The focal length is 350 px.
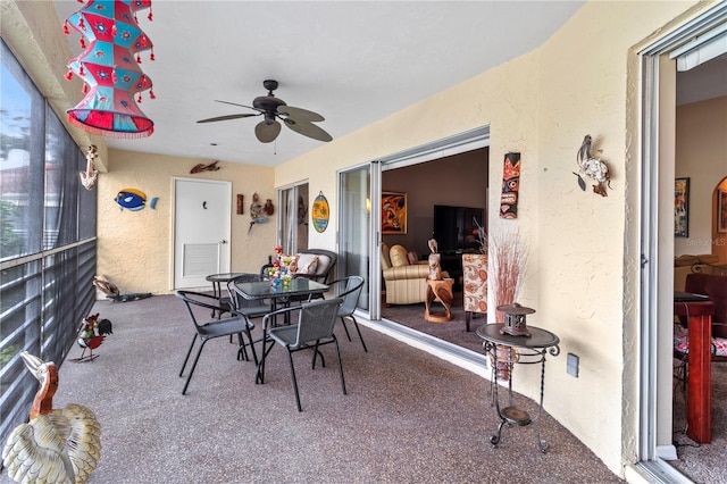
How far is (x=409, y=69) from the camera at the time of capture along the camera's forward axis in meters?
2.91

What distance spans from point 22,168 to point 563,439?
139 inches

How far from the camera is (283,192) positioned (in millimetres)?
7227

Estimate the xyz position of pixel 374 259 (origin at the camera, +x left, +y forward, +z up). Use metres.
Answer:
(-0.14, 4.39, -0.22)

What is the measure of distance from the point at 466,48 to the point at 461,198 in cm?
502

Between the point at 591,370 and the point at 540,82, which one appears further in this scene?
the point at 540,82

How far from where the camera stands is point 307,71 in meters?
2.94

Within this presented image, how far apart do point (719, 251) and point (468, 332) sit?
2637mm

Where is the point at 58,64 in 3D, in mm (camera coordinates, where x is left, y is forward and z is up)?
(1980, 2260, 1154)

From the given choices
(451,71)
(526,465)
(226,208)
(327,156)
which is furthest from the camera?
(226,208)

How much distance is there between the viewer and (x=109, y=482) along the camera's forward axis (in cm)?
164

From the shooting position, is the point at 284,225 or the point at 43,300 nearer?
the point at 43,300

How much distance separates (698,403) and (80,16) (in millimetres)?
3440

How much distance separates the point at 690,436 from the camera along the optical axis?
1.92m

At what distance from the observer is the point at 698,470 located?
168 cm

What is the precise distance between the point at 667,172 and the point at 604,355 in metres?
0.98

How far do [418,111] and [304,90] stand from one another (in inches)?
46.0

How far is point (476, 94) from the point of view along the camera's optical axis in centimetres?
295

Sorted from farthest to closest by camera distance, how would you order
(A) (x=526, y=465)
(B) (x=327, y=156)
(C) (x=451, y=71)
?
1. (B) (x=327, y=156)
2. (C) (x=451, y=71)
3. (A) (x=526, y=465)

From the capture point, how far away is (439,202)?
23.4 ft

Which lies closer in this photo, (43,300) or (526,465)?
(526,465)

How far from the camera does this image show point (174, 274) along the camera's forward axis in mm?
6445

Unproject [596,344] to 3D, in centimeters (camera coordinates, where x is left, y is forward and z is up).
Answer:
(-127, 189, -56)
